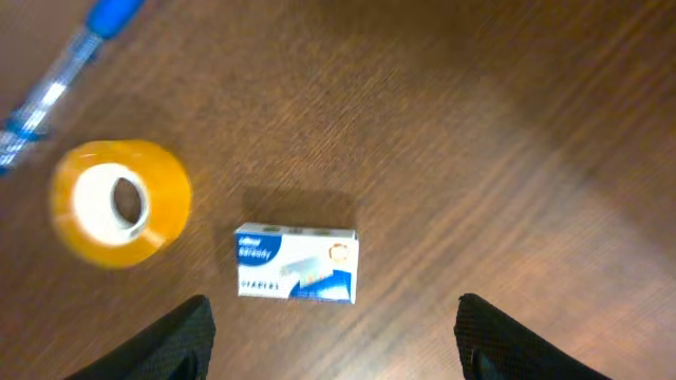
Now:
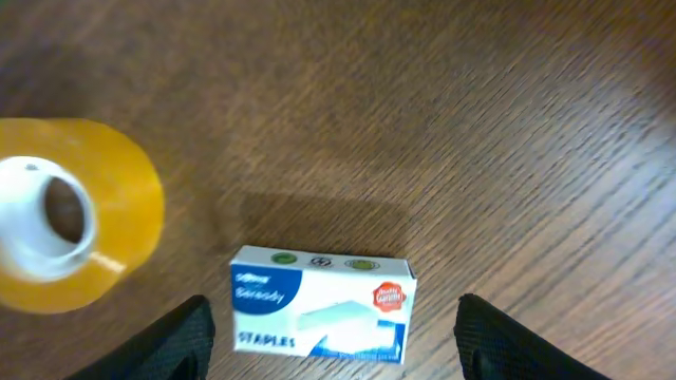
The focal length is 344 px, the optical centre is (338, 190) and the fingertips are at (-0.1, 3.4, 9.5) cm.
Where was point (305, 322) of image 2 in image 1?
[285, 271]
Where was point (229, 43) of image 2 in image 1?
[233, 88]
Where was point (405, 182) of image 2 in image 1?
[352, 177]
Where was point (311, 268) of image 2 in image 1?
[287, 234]
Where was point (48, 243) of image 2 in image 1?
[116, 221]
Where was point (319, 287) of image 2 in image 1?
[294, 246]
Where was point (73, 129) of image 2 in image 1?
[136, 146]
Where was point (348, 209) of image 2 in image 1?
[314, 197]
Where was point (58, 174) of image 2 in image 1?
[125, 176]
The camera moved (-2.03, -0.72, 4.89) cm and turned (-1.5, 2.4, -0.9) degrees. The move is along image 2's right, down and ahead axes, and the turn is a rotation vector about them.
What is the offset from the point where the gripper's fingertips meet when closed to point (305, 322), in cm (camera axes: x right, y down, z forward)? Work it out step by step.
Match in image 1: (285, 271)
Lens distortion: small
Corrected for the turn = (285, 271) rotated by (1.5, -2.4, 0.9) degrees = (269, 261)
Disparity in y = 261 - 322 = -61 px
Pixels from centre = 261 - 190 = 71 px
Depth = (focal length * move down - pixels from centre * move ahead) / disparity = (344 * (-0.72) - 71 * 4.89) / (-61) = (-247.68 - 347.19) / (-61) = -594.87 / (-61) = 9.8 cm
Right of the camera = (x - centre x) * depth / focal length = (305 - 338) * 9.8 / 344 = -0.9 cm
Down from the camera = (y - centre y) * depth / focal length = (322 - 190) * 9.8 / 344 = 3.8 cm
From the fingertips = (right, down, depth) - fingertips = (-0.9, 3.8, 9.8) - (-0.1, 3.4, 9.5) = (-0.8, 0.4, 0.3) cm
Is that point where the fingertips would close? yes
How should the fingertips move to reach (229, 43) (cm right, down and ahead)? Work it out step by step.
Match in image 1: (233, 88)
Lens distortion: small
Corrected for the turn = (233, 88) rotated by (1.5, -2.4, 0.9) degrees = (218, 75)
Disparity in y = 75 - 43 = 32 px
Pixels from centre = 75 - 190 = -115 px
Depth = (focal length * move down - pixels from centre * move ahead) / disparity = (344 * (-0.72) - (-115) * 4.89) / 32 = (-247.68 - (-562.35)) / 32 = 314.67 / 32 = 9.8 cm
Right of the camera = (x - centre x) * depth / focal length = (229 - 338) * 9.8 / 344 = -3.1 cm
Down from the camera = (y - centre y) * depth / focal length = (43 - 190) * 9.8 / 344 = -4.2 cm
From the fingertips = (right, down, depth) - fingertips = (-3.1, -4.2, 9.8) - (-0.1, 3.4, 9.5) = (-3.0, -7.6, 0.3) cm
Is that point where the fingertips would close? no
